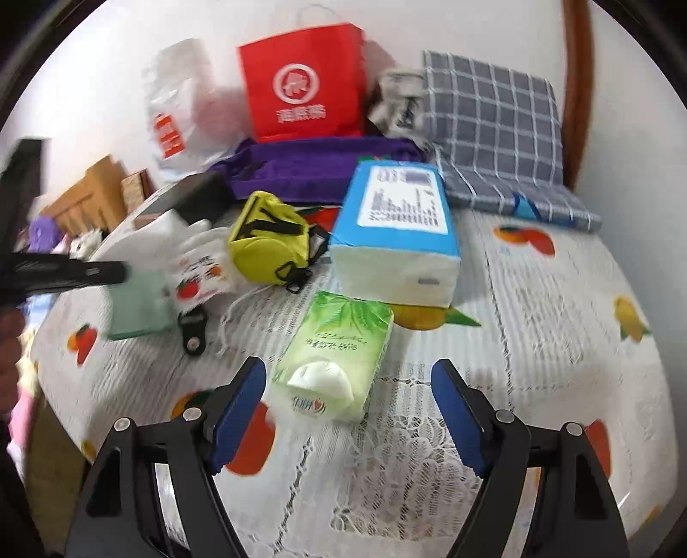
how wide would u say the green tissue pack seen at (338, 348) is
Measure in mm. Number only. 53
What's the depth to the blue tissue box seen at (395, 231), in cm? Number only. 17.5
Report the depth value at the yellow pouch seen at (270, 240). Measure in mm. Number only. 206
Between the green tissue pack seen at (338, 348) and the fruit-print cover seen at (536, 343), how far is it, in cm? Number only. 15.2
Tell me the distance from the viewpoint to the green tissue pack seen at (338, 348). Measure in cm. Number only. 14.8
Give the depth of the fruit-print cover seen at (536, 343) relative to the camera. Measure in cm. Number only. 16.5
